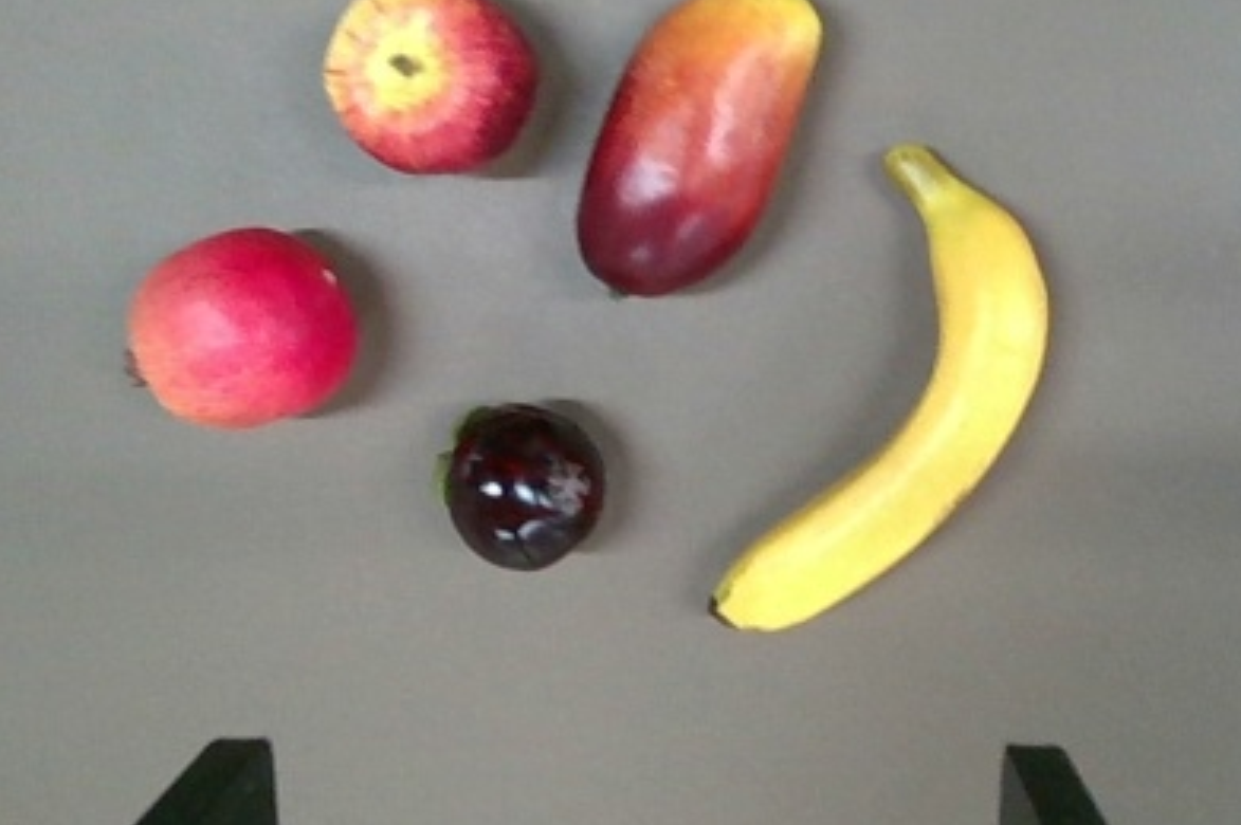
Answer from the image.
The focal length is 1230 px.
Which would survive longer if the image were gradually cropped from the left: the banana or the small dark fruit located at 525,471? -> the banana
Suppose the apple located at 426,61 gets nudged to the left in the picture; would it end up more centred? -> no
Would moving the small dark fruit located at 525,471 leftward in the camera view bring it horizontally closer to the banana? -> no
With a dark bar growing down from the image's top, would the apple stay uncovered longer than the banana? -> no
